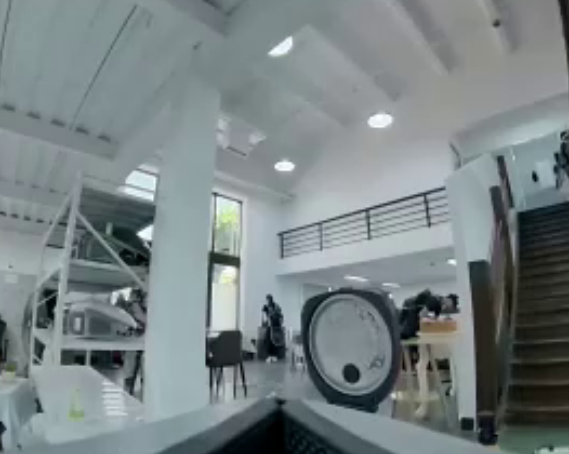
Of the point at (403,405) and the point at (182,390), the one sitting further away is the point at (403,405).
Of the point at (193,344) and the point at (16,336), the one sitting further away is the point at (16,336).
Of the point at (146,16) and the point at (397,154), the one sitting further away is the point at (397,154).
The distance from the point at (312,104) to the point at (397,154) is 211 cm.
